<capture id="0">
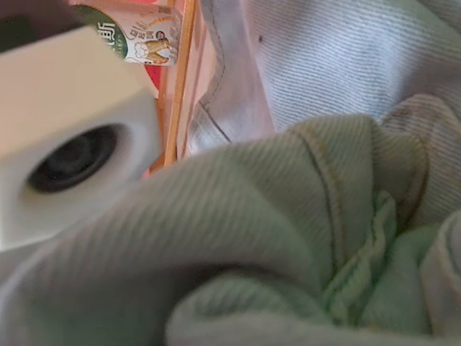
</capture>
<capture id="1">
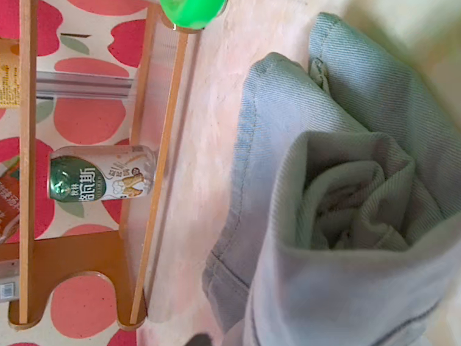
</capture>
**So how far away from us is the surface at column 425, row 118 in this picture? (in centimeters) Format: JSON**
{"estimate_cm": 15}

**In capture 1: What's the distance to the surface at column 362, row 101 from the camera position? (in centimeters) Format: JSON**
{"estimate_cm": 18}

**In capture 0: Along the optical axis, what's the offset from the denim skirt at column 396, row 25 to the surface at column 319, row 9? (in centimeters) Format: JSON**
{"estimate_cm": 2}

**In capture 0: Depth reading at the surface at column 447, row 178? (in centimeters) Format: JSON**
{"estimate_cm": 7}

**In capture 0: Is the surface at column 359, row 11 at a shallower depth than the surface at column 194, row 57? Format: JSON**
{"estimate": true}

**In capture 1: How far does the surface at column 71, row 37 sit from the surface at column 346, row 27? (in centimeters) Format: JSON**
{"estimate_cm": 74}

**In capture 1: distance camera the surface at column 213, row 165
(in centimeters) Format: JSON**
{"estimate_cm": 43}

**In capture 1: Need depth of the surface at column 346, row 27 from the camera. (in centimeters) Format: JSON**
{"estimate_cm": 19}

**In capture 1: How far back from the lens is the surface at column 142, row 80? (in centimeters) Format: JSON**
{"estimate_cm": 68}

